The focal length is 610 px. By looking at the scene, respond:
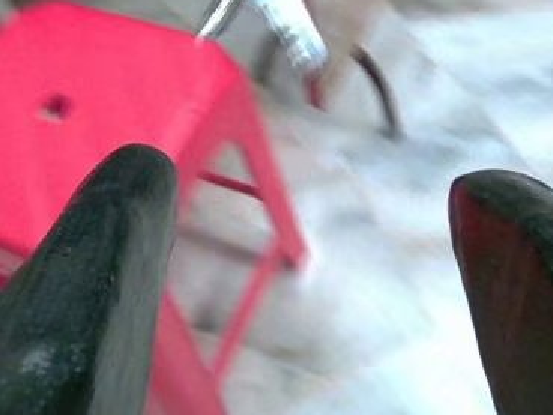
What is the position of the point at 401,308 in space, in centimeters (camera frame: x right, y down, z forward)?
(17.7, 14.2, 89.3)

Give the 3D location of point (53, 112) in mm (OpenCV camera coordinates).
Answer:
(-208, -89, 568)

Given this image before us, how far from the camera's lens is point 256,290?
80.6 cm

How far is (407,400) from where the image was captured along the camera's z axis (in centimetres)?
83.4

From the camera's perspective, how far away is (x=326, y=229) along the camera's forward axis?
97.0 centimetres

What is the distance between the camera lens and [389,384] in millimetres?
847

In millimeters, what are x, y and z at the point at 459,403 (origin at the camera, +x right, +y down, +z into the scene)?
(236, 251, 826)

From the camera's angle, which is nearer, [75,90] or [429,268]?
[75,90]

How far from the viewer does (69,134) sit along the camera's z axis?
0.55 m

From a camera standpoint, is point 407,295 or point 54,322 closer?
point 54,322

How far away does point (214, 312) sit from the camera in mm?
926

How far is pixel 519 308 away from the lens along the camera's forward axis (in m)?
0.08

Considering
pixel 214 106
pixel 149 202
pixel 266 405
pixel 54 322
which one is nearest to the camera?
pixel 54 322

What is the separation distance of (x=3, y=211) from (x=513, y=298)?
50.9 centimetres

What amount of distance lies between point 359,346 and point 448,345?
119 mm

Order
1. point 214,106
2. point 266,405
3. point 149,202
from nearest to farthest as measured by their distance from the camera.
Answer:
1. point 149,202
2. point 214,106
3. point 266,405

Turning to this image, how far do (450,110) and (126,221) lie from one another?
1.05 meters

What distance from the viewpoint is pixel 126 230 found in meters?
0.07

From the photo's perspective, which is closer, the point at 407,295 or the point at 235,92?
the point at 235,92

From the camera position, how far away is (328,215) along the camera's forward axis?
98.0cm

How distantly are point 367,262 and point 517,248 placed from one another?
86.5 centimetres

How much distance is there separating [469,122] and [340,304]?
38.9cm

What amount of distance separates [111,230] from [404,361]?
83.7 cm
